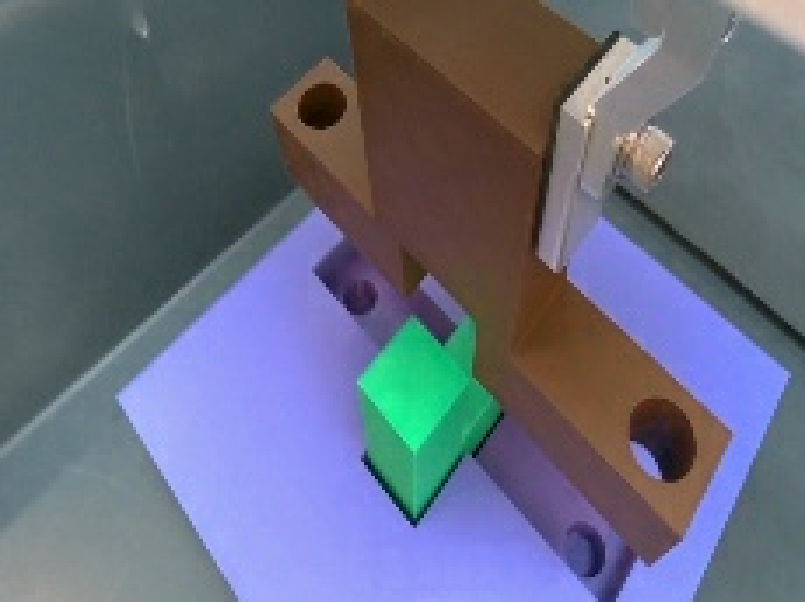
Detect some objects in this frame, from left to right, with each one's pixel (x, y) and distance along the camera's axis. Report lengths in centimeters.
1. green plastic block: [411, 393], 19.9 cm
2. green plastic block: [481, 411], 24.4 cm

